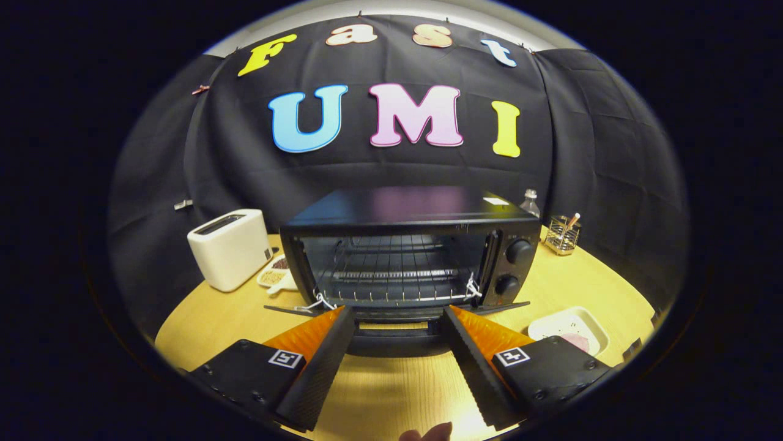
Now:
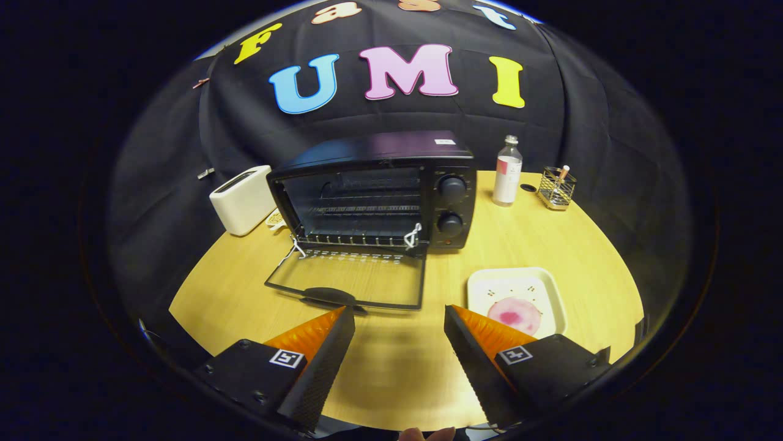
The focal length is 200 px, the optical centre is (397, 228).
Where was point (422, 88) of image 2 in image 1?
[429, 136]
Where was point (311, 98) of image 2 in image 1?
[312, 136]
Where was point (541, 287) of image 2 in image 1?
[580, 321]
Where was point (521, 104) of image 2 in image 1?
[517, 153]
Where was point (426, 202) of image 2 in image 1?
[489, 266]
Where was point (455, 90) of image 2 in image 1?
[460, 140]
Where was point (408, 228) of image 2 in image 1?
[448, 293]
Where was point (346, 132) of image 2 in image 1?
[346, 180]
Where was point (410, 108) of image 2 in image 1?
[414, 158]
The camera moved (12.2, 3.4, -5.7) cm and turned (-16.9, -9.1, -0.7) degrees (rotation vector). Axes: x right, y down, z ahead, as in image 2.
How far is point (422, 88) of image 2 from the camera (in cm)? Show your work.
In image 1: (429, 136)
Lens distortion: too large to triangulate
Estimated depth ≈ 55.2 cm
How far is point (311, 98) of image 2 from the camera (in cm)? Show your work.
In image 1: (312, 136)
Lens distortion: too large to triangulate
Estimated depth ≈ 56.7 cm
